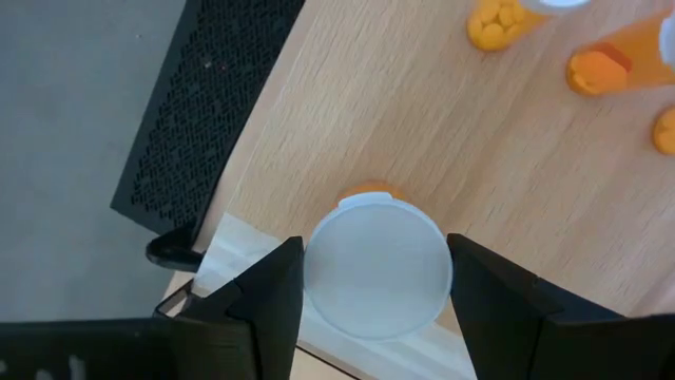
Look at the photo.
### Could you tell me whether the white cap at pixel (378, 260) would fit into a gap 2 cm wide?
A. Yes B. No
B.

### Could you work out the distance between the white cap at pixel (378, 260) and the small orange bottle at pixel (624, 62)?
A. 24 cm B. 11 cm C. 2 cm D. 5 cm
B.

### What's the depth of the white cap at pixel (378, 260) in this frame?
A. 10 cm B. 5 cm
A.

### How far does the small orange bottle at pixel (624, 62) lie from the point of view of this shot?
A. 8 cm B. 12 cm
B.

